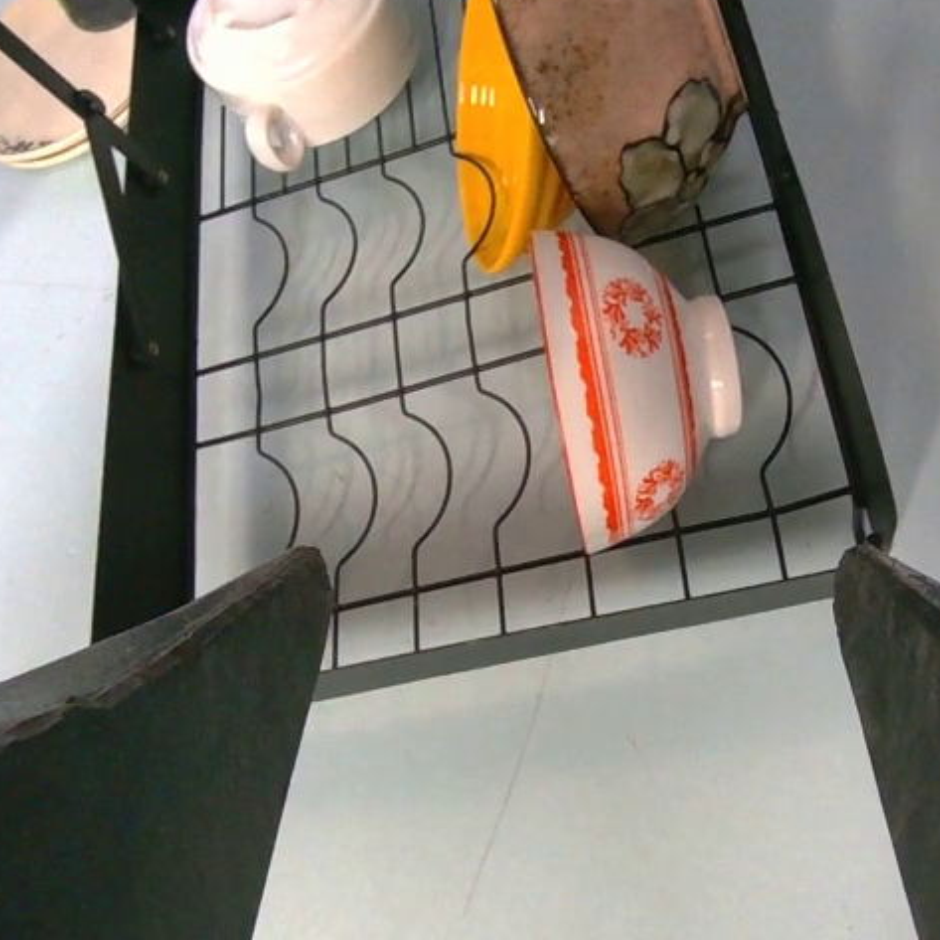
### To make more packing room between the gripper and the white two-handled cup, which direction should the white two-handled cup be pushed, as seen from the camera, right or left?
left

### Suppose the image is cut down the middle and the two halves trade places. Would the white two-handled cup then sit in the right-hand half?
yes

